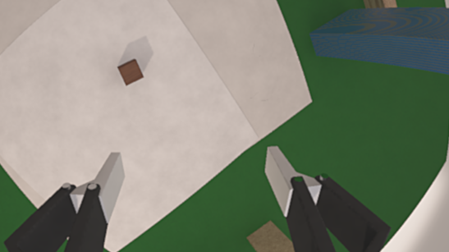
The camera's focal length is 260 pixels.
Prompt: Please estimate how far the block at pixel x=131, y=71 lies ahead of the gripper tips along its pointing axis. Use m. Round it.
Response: 0.28 meters

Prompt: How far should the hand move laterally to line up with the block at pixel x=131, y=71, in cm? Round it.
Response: 10 centimeters left

